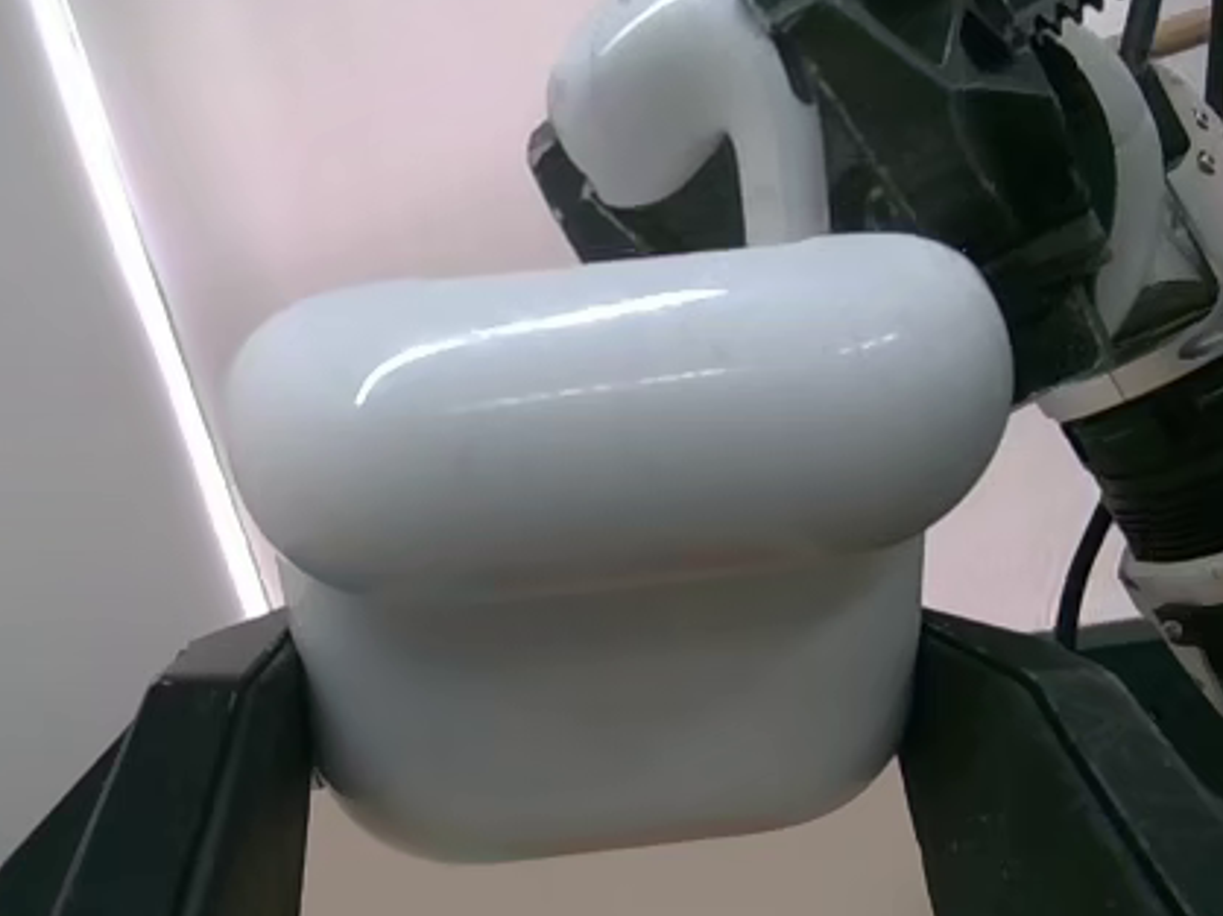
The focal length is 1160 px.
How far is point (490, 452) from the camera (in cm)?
7.0
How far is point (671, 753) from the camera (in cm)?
8.9
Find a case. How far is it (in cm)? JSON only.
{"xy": [624, 548], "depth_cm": 7.4}
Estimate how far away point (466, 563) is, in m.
0.074
